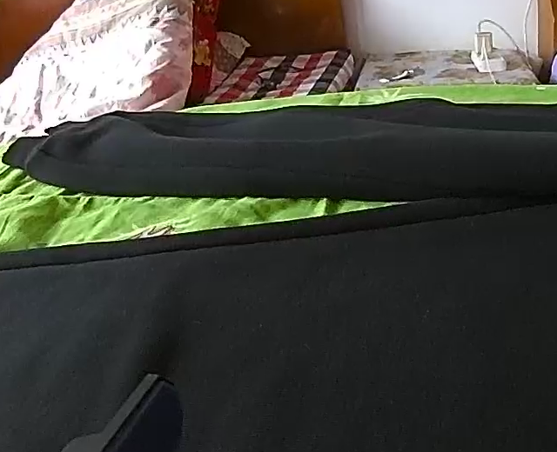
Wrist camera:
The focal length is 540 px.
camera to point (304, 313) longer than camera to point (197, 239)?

No

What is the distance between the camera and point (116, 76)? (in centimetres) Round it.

122 centimetres

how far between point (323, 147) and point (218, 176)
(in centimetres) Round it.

8 centimetres

